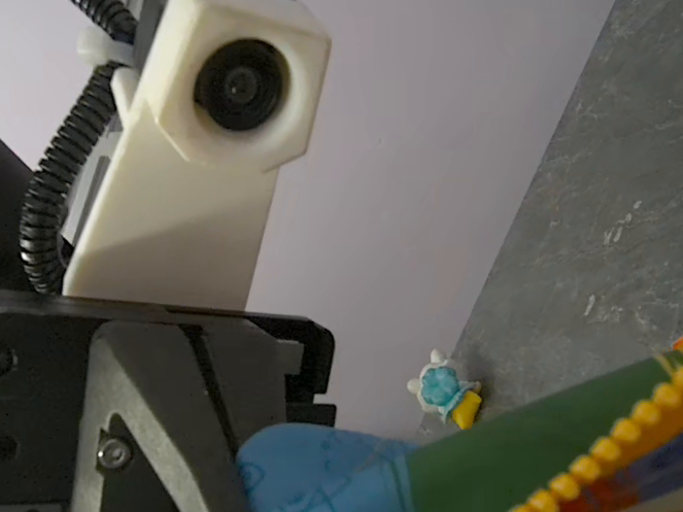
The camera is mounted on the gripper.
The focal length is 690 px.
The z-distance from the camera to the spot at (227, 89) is 150 millimeters.
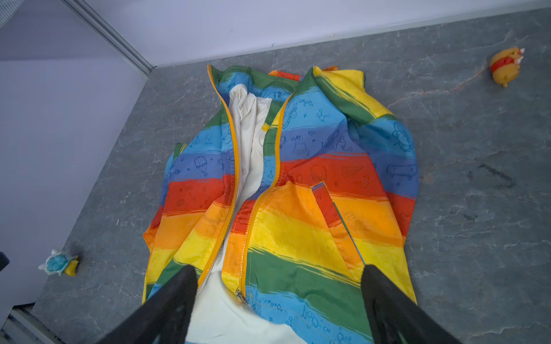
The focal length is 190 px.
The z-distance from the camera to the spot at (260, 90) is 430 millimeters.
